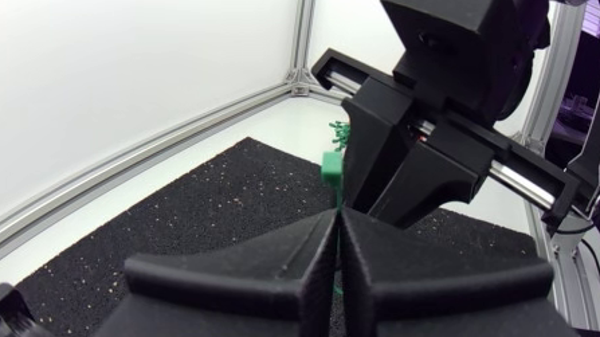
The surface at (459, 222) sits 17.4 inches from the camera.
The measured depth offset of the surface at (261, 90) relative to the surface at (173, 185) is 13.9 inches.
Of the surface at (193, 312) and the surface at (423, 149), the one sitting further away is the surface at (423, 149).
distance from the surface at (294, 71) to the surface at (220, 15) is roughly 13.9 inches
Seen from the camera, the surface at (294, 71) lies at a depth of 35.5 inches.
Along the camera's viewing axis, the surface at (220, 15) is 23.1 inches out.
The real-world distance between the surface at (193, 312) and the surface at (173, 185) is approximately 18.4 inches.
